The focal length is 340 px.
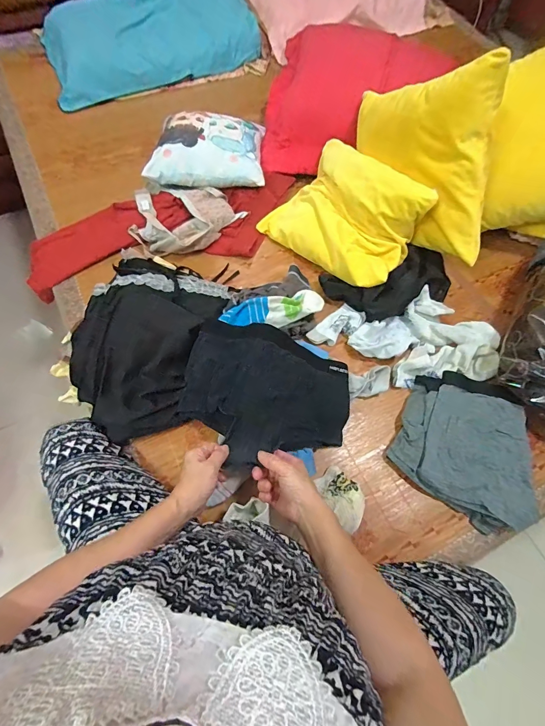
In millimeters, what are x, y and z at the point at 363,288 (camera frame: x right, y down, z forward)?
(202, -166, 757)

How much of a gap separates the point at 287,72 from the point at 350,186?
51.9 cm

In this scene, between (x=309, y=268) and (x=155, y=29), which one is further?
(x=155, y=29)

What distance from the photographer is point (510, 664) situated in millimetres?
1158

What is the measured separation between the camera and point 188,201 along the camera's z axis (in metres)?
0.851

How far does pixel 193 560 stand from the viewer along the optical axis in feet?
1.046

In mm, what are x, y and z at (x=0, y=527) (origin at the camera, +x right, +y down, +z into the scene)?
(-778, 472, 976)

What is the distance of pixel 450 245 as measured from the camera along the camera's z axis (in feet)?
2.467

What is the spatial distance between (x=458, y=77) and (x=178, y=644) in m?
0.877

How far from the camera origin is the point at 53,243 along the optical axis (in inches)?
32.51

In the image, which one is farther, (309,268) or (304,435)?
(309,268)

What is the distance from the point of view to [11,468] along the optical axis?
1070 millimetres

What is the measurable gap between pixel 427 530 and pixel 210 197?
87.6 centimetres

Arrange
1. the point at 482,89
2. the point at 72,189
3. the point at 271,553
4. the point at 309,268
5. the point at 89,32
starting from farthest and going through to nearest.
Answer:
the point at 89,32 > the point at 72,189 > the point at 309,268 > the point at 482,89 > the point at 271,553

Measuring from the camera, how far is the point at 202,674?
0.205 m

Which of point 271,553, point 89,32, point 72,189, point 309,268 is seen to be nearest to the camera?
point 271,553

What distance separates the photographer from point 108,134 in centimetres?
102.0

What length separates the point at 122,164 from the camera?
0.994m

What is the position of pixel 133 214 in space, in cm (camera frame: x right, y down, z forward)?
(-34.6, -37.2, 85.1)

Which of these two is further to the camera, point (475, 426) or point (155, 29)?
point (155, 29)

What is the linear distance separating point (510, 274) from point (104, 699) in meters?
1.026

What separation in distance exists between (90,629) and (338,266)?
0.734 metres

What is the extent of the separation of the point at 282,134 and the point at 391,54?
326 millimetres
